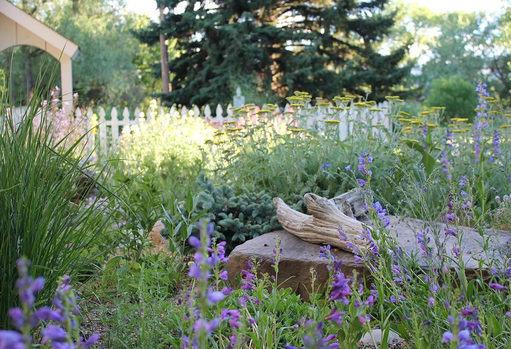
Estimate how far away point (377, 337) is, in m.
1.958
